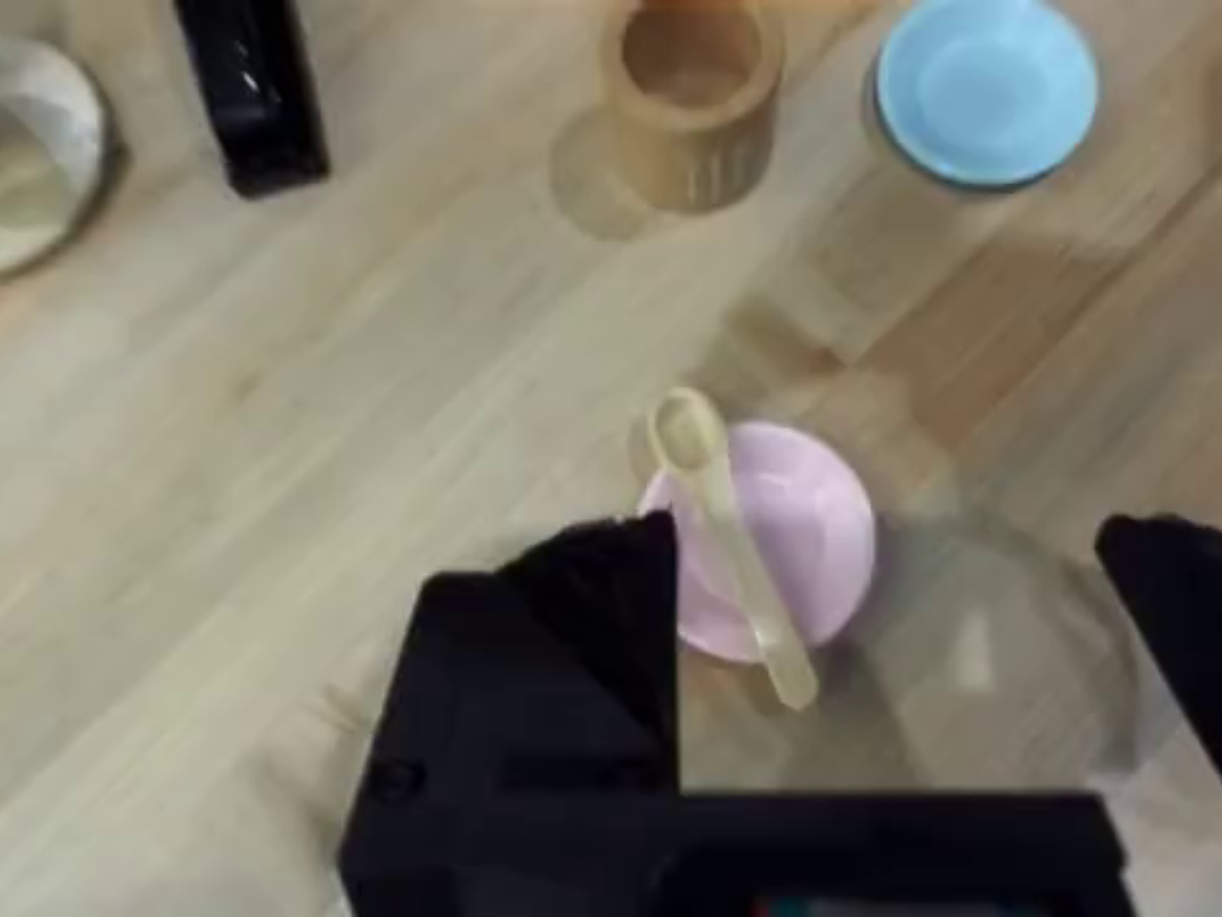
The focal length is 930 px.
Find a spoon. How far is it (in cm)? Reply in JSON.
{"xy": [683, 421], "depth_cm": 31.1}
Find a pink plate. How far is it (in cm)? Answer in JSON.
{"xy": [803, 497], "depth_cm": 31.3}
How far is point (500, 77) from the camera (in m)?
0.356
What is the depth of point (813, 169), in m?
0.346
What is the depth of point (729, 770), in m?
0.301
